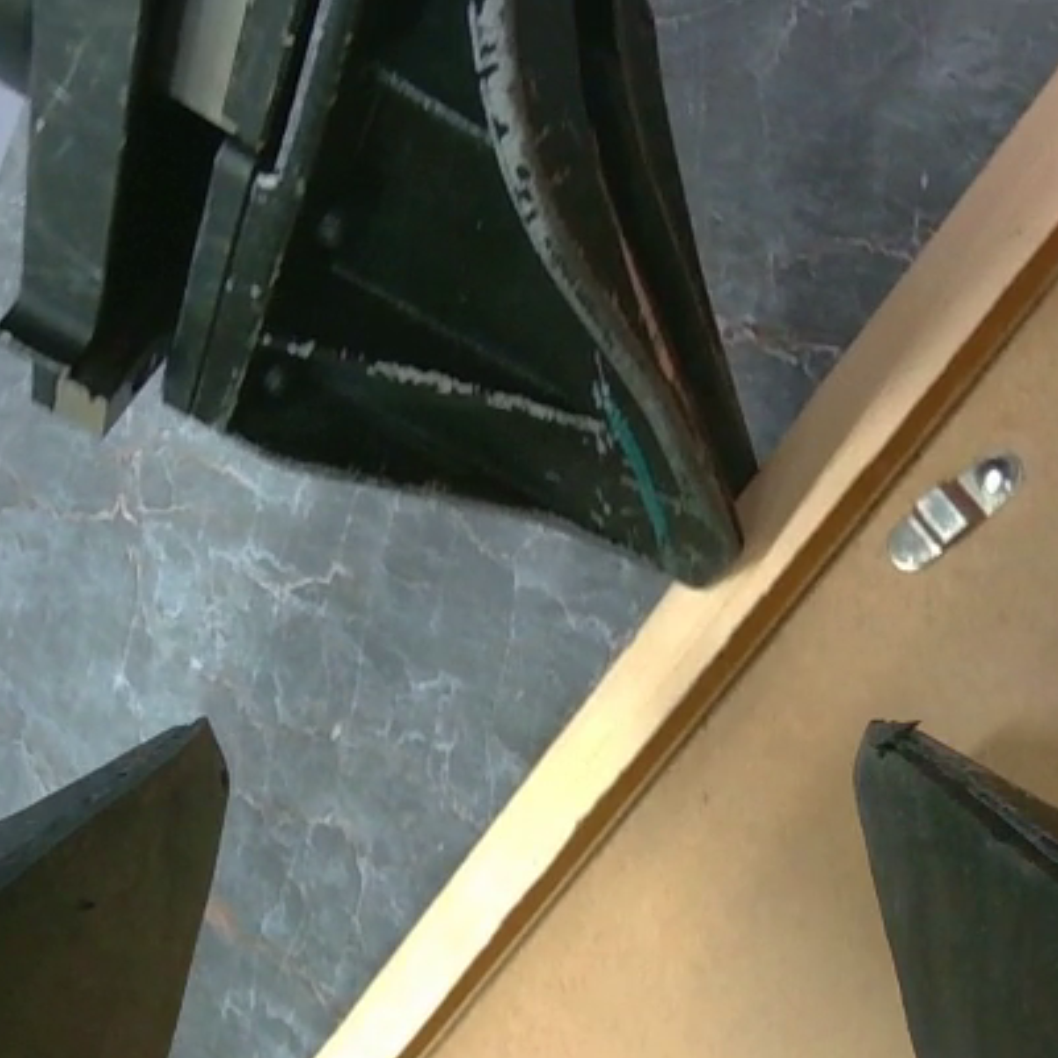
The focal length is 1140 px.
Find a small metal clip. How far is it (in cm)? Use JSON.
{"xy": [969, 497], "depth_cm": 16.8}
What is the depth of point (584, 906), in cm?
20.8
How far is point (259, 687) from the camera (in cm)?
29.1
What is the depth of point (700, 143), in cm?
21.9
